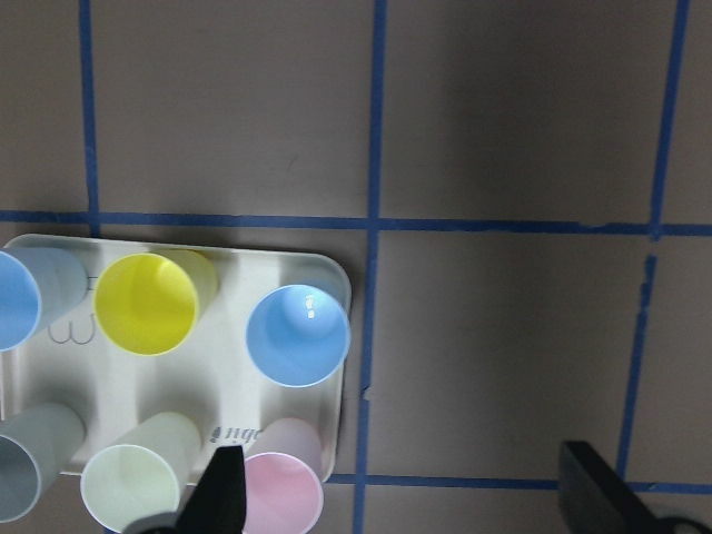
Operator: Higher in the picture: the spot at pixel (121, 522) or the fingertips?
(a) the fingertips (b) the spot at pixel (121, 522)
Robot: (a) the fingertips
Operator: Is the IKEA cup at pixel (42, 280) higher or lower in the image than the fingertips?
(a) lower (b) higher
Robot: (b) higher
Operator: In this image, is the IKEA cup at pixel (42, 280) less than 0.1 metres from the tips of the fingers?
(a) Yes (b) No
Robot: (b) No
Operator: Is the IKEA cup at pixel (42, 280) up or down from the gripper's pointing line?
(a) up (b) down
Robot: (a) up
